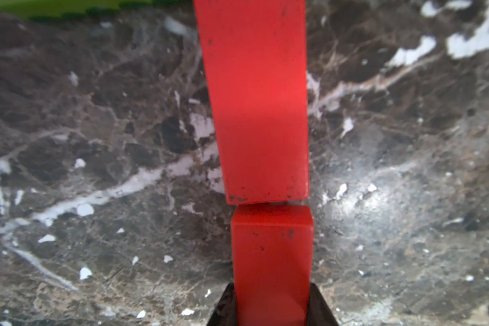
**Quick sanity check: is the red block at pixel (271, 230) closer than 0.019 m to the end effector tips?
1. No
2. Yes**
1.

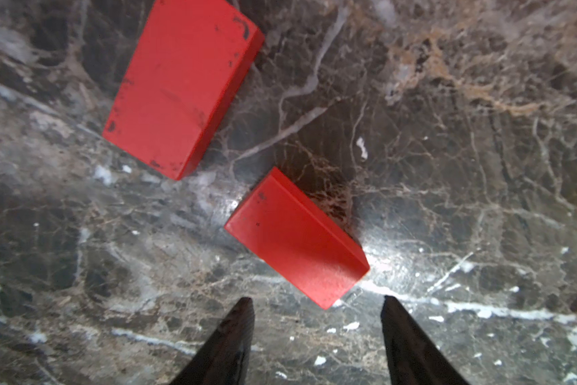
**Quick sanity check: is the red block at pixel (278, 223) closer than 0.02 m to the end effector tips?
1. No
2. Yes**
1.

